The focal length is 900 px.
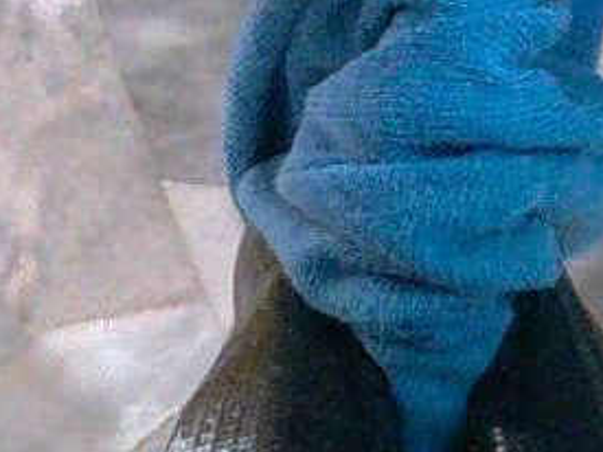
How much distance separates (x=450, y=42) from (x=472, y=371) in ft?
0.08

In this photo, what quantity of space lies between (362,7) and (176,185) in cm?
85.4

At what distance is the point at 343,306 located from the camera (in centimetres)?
6.6

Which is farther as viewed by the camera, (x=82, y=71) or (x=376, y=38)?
(x=82, y=71)

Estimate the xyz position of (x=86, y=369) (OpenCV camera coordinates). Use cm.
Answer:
(-19.7, 13.1, 83.2)

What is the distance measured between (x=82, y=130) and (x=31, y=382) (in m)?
0.28

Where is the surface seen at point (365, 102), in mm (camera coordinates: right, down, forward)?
(5, -9, 64)

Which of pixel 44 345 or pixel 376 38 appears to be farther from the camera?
pixel 44 345

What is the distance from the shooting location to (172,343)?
832mm

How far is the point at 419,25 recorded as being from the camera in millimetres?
64

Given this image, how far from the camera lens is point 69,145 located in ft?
3.12

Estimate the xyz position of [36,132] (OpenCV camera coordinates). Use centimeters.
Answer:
(-28.5, -10.1, 96.6)

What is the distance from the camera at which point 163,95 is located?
3.176 ft

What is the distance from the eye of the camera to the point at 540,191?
0.212ft

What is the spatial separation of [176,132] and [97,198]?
10.7 centimetres

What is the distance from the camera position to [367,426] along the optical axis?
0.06 metres

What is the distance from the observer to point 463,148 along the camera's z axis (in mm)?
63

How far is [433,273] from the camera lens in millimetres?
63
